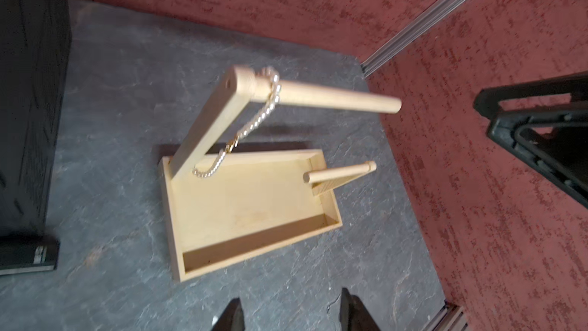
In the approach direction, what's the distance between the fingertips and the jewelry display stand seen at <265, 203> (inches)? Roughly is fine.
Something like 12 inches.

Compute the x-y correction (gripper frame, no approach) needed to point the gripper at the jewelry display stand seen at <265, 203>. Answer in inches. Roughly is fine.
The sideways and vertical offset from the gripper's axis to the jewelry display stand seen at <265, 203> is 2 inches left and 7 inches down.

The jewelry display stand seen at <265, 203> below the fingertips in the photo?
No.

